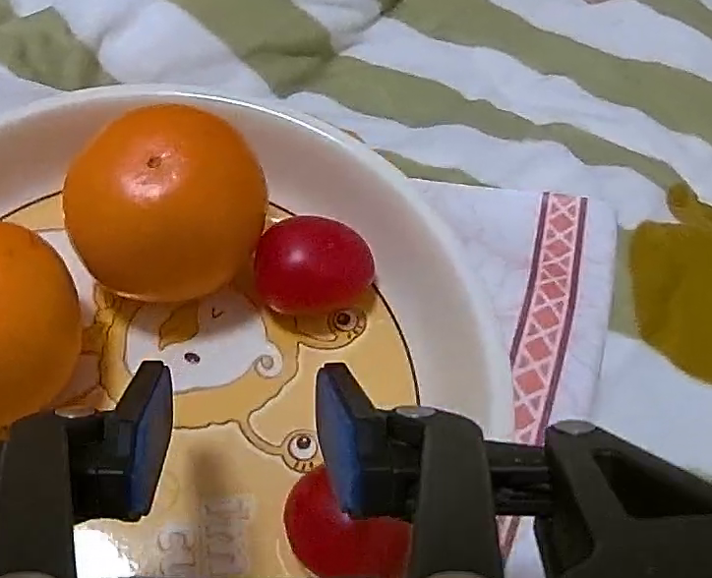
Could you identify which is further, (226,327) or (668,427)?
(668,427)

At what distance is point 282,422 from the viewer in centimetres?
20.9

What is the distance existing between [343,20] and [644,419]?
400 mm

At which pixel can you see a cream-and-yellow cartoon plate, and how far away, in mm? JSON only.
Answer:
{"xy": [445, 251], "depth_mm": 212}

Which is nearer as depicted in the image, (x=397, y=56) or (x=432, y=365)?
(x=432, y=365)

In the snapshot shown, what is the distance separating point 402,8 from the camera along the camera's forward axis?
0.630 meters

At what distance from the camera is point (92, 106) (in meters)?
0.224

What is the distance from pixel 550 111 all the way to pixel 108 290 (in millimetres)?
452

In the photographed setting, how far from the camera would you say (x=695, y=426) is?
1.149ft

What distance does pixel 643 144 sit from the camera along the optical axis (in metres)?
0.551

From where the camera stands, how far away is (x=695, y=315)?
0.382 metres

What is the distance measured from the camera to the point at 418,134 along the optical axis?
0.514m

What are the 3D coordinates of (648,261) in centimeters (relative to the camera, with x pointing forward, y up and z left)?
(41.1, 1.2, -17.4)

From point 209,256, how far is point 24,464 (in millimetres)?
120

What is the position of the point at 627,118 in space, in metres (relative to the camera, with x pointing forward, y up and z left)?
(0.570, 0.134, -0.229)

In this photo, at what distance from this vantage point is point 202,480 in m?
0.196

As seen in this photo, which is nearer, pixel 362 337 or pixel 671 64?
pixel 362 337

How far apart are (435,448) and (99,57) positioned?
19.24 inches
